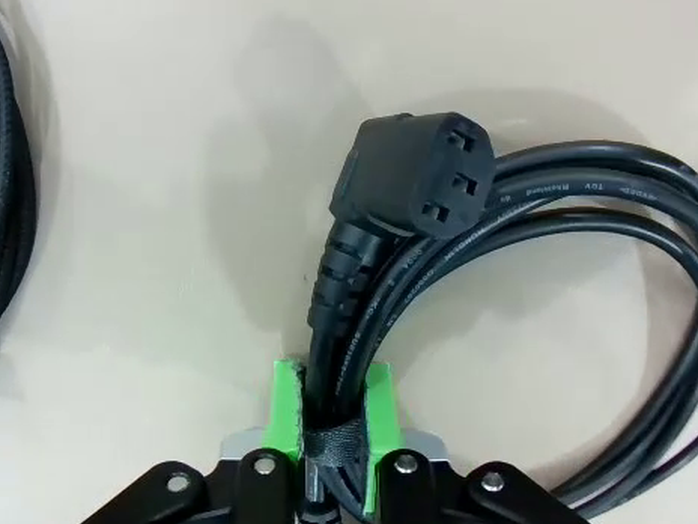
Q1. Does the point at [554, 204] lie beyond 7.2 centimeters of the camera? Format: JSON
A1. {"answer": true}

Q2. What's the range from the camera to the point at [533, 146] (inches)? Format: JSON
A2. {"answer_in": 5.5}

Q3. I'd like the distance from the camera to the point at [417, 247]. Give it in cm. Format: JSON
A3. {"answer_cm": 12.1}

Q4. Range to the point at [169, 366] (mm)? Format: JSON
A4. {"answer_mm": 154}

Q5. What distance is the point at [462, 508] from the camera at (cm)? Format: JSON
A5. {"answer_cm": 9.9}

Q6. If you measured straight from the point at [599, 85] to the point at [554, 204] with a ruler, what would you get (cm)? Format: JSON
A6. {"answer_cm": 3.6}

